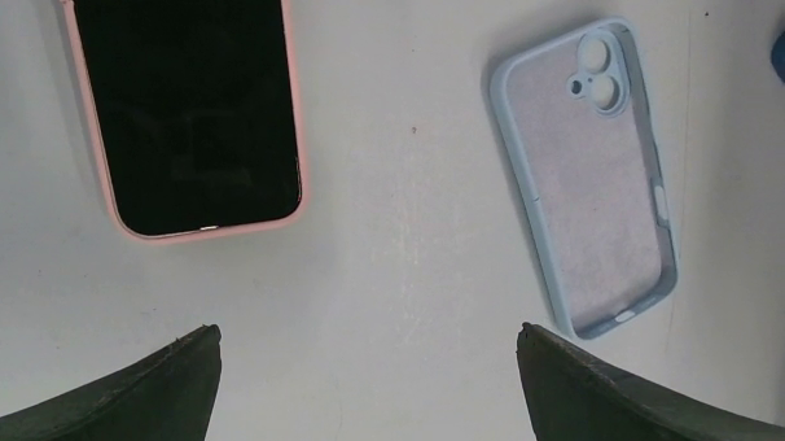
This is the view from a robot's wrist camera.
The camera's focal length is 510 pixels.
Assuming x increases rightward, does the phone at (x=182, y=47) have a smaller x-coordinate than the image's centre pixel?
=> yes
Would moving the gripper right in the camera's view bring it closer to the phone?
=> no
